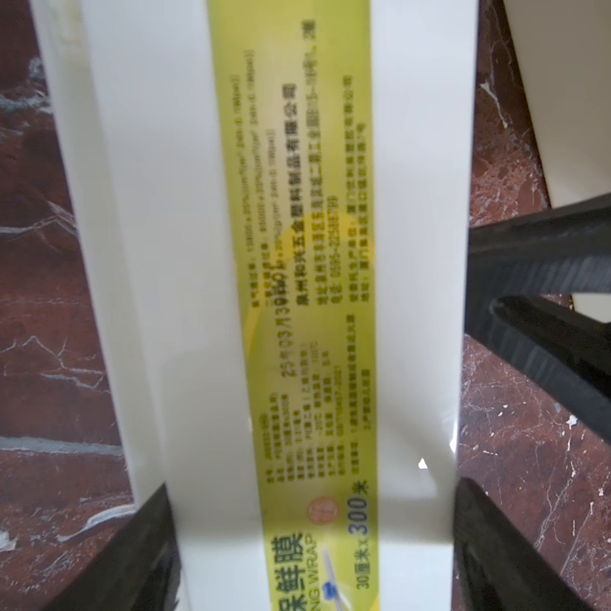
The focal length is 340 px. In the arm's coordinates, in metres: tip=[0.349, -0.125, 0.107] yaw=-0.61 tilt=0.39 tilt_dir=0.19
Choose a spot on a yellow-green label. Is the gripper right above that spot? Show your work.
Yellow-green label: pixel (293, 47)
Going straight down, the gripper lands at: (321, 497)
Error right in the picture ≈ -0.007 m
Error up in the picture ≈ 0.100 m
Picture right, in the arm's axes = (cos(yaw), sin(yaw)) = (cos(-0.61), sin(-0.61)) = (0.820, -0.573)
Picture up, in the arm's axes = (-sin(yaw), cos(yaw)) = (0.573, 0.820)
Move = error right × picture right + error up × picture up = -0.007 × (0.820, -0.573) + 0.100 × (0.573, 0.820) = (0.052, 0.086) m
New position = tip + move = (0.349, -0.125) + (0.052, 0.086) = (0.401, -0.039) m
Length of the move = √(0.052² + 0.086²) = 0.100 m
Lined up (within 0.02 m)? 0.100 ≥ 0.02, so no
